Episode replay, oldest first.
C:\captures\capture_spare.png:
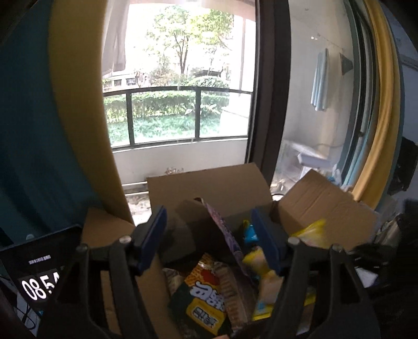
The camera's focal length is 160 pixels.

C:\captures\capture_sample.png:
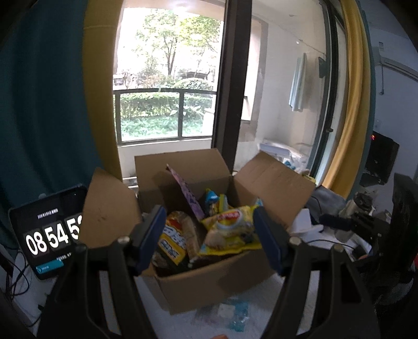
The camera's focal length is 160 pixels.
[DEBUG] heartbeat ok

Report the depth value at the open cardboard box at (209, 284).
20.8 centimeters, roughly.
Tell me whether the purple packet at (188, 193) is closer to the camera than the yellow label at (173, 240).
no
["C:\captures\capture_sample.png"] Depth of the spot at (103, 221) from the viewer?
About 18.1 centimeters.
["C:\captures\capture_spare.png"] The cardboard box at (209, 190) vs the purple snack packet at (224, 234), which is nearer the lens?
The purple snack packet is closest.
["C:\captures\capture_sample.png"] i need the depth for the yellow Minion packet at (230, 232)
Looks like 25.9 centimeters.
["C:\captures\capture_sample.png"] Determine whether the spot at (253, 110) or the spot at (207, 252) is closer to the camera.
The spot at (207, 252), it seems.
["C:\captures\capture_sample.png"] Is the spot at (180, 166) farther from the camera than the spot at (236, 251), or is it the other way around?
The spot at (180, 166) is the more distant one.
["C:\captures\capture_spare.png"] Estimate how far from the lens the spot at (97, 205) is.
About 18.2 centimeters from the camera.
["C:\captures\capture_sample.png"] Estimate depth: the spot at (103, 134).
It's roughly 25.6 centimeters from the lens.
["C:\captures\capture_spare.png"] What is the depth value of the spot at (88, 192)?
That's 16.5 centimeters.
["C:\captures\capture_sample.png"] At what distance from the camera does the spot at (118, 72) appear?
Roughly 126.9 centimeters from the viewpoint.
